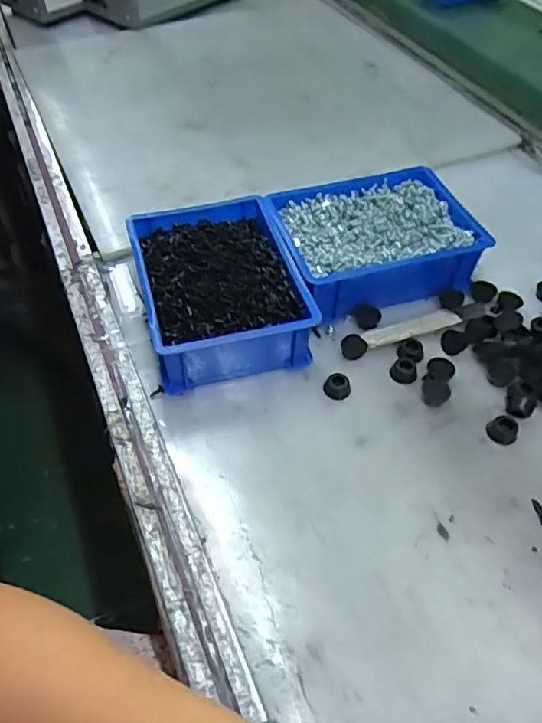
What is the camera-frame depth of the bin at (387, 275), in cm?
60.9
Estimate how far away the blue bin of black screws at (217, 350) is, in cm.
57.3
